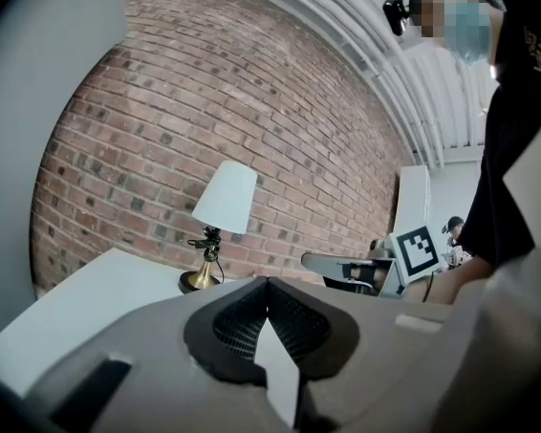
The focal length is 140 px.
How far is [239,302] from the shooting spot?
0.251 feet

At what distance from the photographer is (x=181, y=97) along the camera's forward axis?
369 mm

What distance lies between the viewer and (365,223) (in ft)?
3.077

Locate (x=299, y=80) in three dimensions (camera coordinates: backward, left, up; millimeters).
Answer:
(-579, -161, 718)

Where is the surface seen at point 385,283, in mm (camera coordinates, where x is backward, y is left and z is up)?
(-138, -136, -81)

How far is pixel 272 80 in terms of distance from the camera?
51.5 centimetres

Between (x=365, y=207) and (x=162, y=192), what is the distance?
114.9 centimetres

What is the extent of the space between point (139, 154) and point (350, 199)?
3.409 ft

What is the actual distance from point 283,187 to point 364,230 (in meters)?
0.747

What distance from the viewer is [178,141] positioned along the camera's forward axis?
0.398m

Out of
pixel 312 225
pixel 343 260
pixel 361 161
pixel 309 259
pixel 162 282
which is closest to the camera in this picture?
pixel 343 260

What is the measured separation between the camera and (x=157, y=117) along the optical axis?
34.8 cm

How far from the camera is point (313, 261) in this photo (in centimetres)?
19.9

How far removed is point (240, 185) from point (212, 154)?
21.1 centimetres

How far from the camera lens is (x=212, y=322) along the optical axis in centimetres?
5.4

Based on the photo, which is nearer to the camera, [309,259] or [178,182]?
[309,259]

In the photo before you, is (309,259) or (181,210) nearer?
(309,259)

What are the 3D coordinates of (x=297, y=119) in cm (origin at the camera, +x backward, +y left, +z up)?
(-59.6, -13.2, 46.2)

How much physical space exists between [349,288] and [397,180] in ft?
5.502

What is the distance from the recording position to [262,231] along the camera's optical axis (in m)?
0.577

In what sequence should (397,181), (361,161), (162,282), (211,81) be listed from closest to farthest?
(162,282)
(211,81)
(361,161)
(397,181)

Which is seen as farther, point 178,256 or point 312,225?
point 312,225

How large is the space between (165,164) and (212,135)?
0.192 metres
